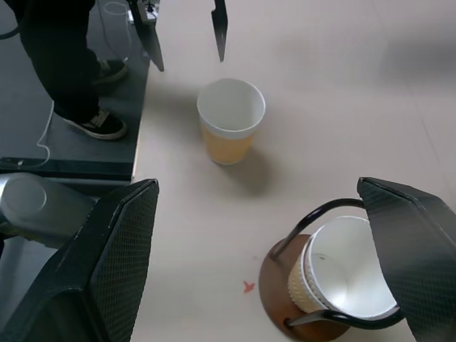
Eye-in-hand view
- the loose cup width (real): 64mm.
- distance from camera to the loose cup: 387mm.
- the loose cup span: 94mm.
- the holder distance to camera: 314mm.
